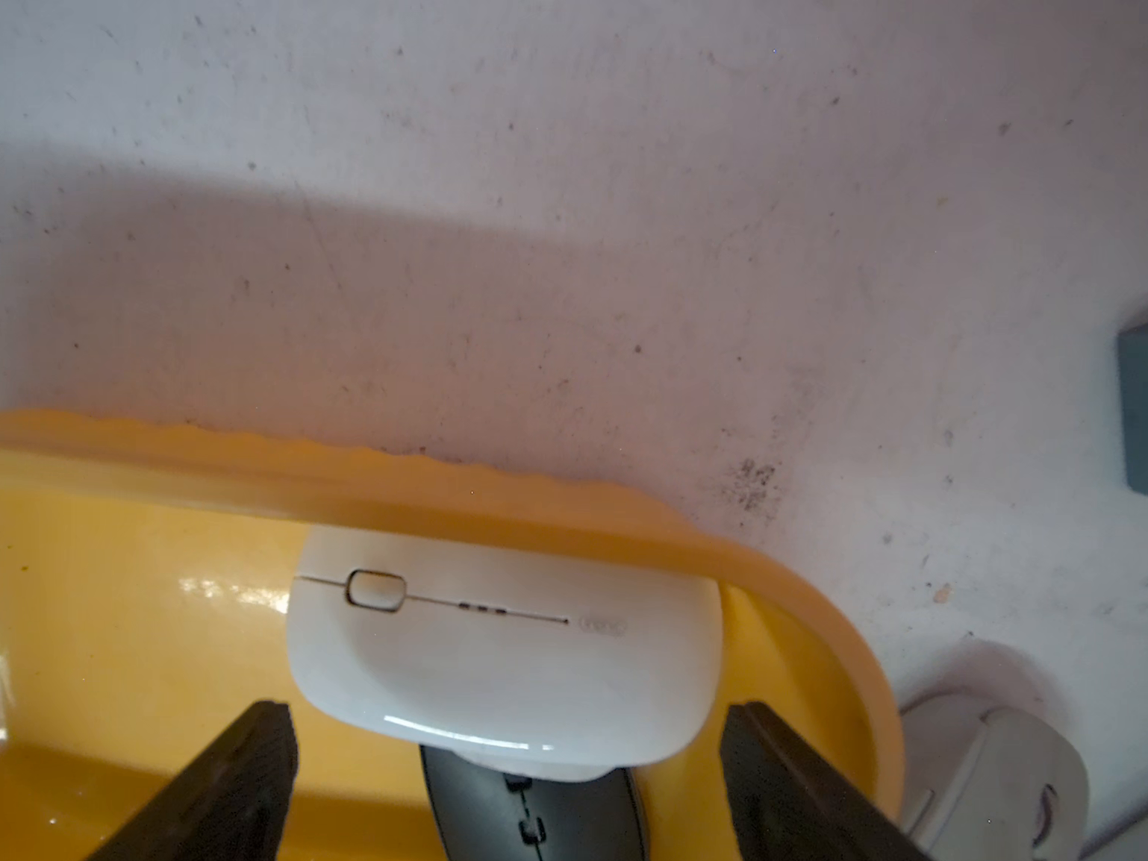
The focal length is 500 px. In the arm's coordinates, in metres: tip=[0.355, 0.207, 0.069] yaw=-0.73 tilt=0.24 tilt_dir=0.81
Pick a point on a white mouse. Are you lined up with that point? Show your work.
White mouse: pixel (544, 663)
Spot straight below the gripper: (529, 695)
Error right in the picture ~ 0.003 m
Error up in the picture ~ 0.005 m
Picture right, in the arm's axes = (cos(yaw), sin(yaw)) = (cos(-0.73), sin(-0.73)) = (0.745, -0.667)
Picture up, in the arm's axes = (-sin(yaw), cos(yaw)) = (0.667, 0.745)
Move = error right * picture right + error up * picture up = 0.003 * (0.745, -0.667) + 0.005 * (0.667, 0.745) = (0.006, 0.002) m
Goal = tip + move = (0.355, 0.207) + (0.006, 0.002) = (0.361, 0.209) m
Distance to move = sqrt(0.006**2 + 0.002**2) = 0.006 m
Lined up (within 0.02 m)? 0.006 < 0.02, so yes
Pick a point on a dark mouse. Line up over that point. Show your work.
Dark mouse: pixel (529, 834)
Spot straight below the gripper: (529, 695)
Error right in the picture ~ 0.001 m
Error up in the picture ~ -0.052 m
Picture right, in the arm's axes = (cos(yaw), sin(yaw)) = (cos(-0.73), sin(-0.73)) = (0.745, -0.667)
Picture up, in the arm's axes = (-sin(yaw), cos(yaw)) = (0.667, 0.745)
Move = error right * picture right + error up * picture up = 0.001 * (0.745, -0.667) + (-0.052) * (0.667, 0.745) = (-0.034, -0.039) m
Goal = tip + move = (0.355, 0.207) + (-0.034, -0.039) = (0.321, 0.168) m
Distance to move = sqrt((-0.034)**2 + (-0.039)**2) = 0.052 m
Already lined up (within 0.02 m)? 0.052 >= 0.02, so no
